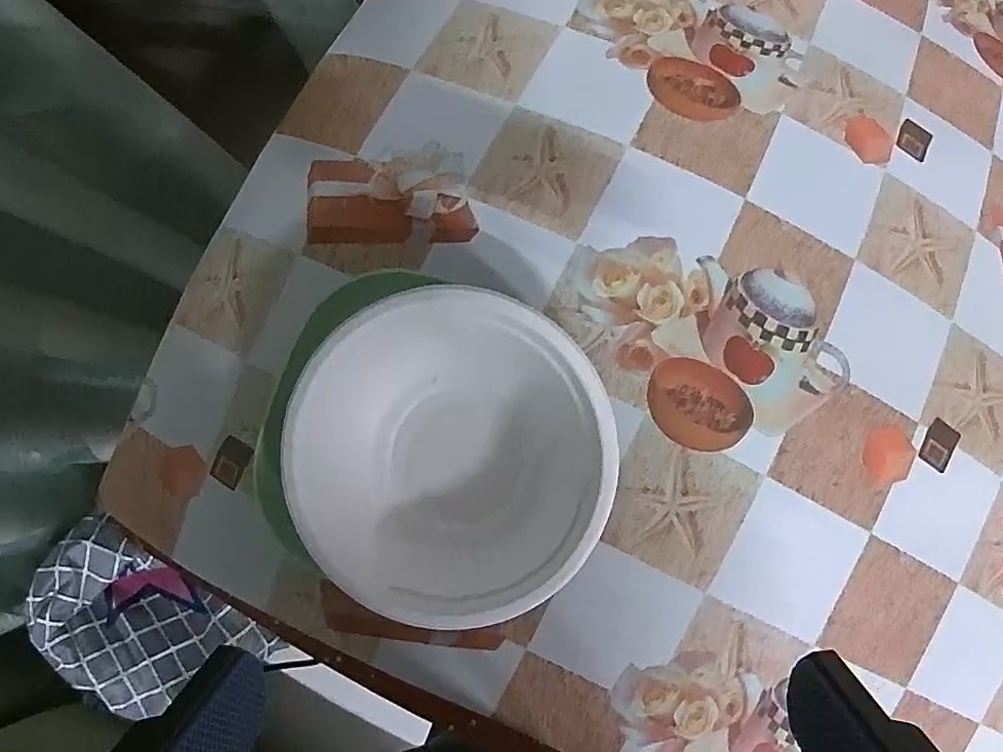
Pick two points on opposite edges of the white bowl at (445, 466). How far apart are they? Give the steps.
Physical size ≈ 12.6 cm
Edges: (372, 614), (510, 298)
Apparent size = √((510 - 372)² + (614 - 298)²) = 345 px
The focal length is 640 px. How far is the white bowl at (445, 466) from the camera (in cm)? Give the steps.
Distance from the camera = focal length × physical size / apparent size = 640 × 12.6 / 345 = 23.4 cm
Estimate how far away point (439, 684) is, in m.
0.275
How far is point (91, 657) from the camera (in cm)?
58.1
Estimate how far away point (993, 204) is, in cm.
23.7
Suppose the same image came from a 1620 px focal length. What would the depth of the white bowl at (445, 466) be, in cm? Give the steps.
Distance from the camera = focal length × physical size / apparent size = 1620 × 12.6 / 345 = 59.2 cm
